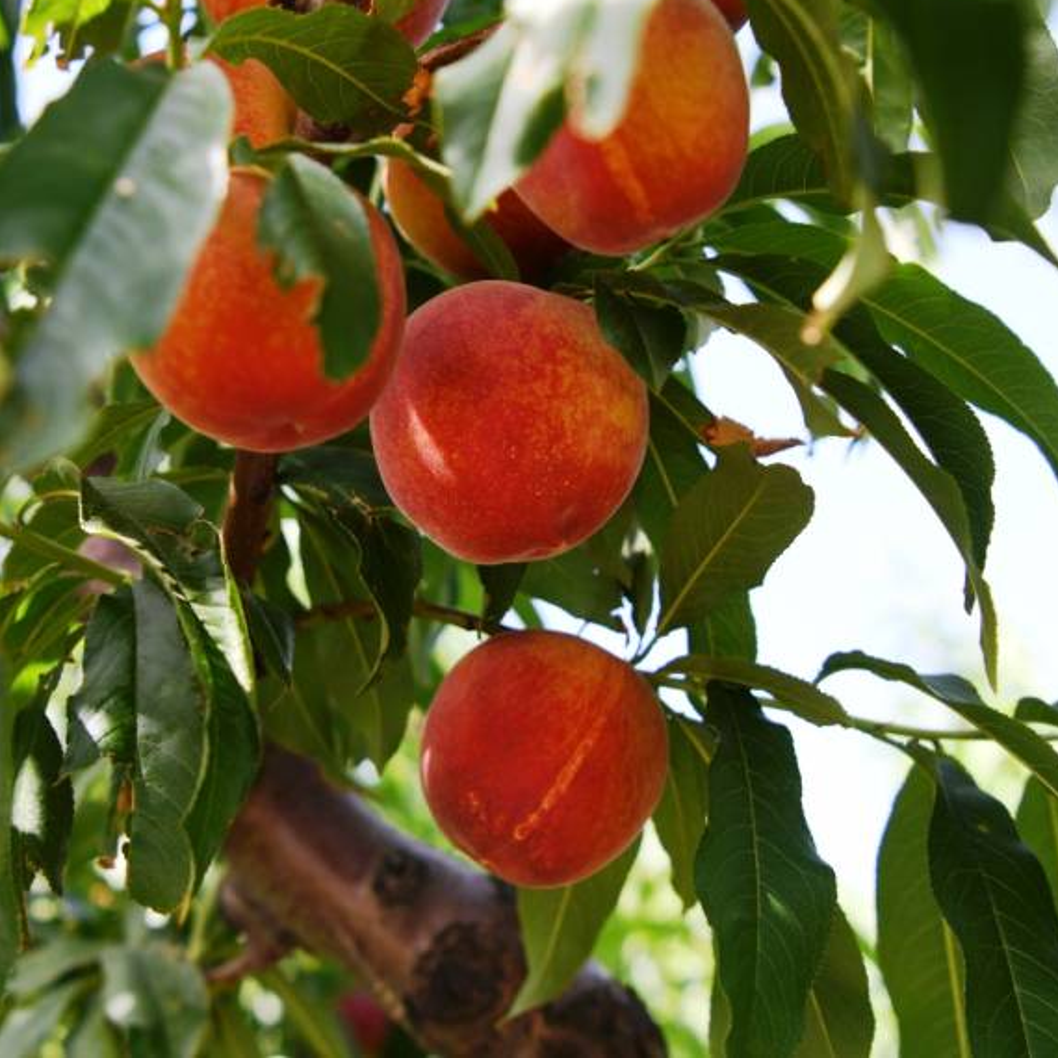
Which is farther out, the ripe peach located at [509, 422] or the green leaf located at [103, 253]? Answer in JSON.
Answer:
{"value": "ripe peach"}
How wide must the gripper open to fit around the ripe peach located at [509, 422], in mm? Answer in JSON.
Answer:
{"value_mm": 73}
